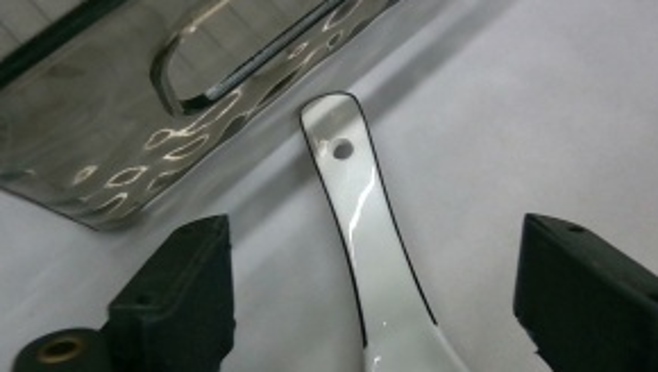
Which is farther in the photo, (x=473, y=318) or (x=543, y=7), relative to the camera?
(x=543, y=7)

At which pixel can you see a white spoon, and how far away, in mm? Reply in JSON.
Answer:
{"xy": [389, 316], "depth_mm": 120}

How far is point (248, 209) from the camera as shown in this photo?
135 mm

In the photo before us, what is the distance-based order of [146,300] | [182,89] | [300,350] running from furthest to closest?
[300,350], [182,89], [146,300]

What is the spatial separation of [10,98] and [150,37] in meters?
0.021

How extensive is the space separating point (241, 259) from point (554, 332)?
0.258 ft

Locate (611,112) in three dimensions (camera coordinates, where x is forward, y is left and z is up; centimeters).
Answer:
(15.5, -8.9, 2.3)

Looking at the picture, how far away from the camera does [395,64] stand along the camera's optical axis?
0.151 meters

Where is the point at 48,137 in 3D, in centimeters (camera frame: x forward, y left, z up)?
(7.5, 4.2, 0.7)

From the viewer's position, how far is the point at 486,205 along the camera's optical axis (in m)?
0.142

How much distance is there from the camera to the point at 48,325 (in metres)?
0.122

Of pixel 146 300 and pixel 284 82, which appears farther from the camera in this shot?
pixel 284 82

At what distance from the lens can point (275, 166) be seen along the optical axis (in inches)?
5.47

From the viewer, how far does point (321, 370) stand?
12.6cm

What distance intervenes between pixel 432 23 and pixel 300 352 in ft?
0.348

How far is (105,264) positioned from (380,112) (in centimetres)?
8.6

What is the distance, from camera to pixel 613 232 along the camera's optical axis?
144 mm

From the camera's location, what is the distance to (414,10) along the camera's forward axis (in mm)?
156
